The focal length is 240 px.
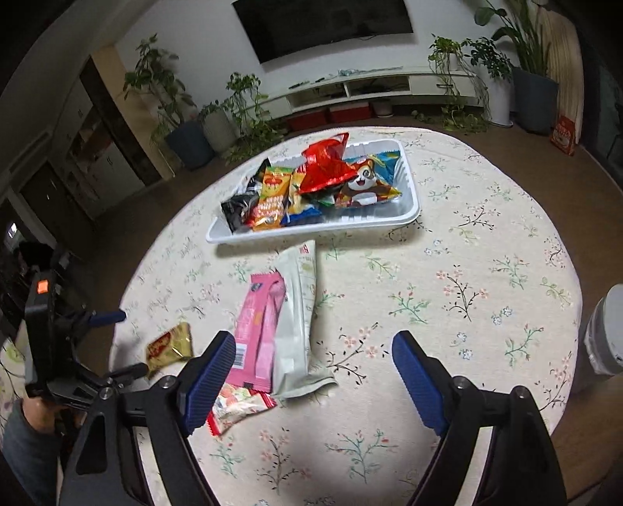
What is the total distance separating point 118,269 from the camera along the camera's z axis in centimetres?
160.5

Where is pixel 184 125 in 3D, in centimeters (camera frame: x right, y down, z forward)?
(-124.6, -141.9, 176.7)

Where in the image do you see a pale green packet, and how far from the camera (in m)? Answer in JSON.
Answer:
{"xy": [298, 308], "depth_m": 0.182}

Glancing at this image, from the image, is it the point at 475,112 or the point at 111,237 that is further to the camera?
the point at 111,237

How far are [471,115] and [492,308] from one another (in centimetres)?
182.9

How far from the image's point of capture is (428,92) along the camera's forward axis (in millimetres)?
1225

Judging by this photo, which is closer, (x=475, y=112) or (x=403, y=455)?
(x=403, y=455)

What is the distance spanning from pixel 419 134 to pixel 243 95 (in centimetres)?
192.7

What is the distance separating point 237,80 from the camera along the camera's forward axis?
1490 mm

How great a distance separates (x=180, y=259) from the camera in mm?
347

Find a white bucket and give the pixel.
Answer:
(604, 331)

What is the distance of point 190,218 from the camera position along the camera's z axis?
0.425 m

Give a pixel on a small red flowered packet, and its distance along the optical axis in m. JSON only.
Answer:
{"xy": [238, 405], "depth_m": 0.171}

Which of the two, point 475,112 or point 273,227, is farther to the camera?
point 475,112

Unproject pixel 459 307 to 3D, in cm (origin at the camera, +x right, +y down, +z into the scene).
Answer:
(12.7, 3.2, 17.7)

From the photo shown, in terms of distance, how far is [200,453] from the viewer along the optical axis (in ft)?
0.508

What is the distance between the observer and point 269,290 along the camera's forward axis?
227 millimetres

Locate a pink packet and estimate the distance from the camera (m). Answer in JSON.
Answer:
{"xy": [259, 323], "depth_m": 0.206}

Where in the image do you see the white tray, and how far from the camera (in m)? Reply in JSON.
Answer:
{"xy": [312, 230], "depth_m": 0.249}

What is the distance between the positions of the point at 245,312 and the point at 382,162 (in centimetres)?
23.1

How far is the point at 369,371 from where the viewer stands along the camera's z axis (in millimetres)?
172

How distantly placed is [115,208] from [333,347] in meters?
4.607
